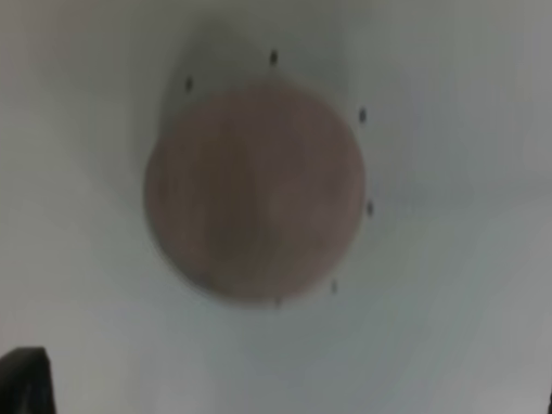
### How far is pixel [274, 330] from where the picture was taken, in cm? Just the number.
22.6

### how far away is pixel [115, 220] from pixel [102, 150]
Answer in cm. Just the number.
2.4

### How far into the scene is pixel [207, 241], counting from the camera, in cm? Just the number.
17.8

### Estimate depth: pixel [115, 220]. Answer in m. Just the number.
0.226

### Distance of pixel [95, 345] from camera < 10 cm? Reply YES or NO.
NO.

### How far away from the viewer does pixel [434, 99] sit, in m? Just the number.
0.220

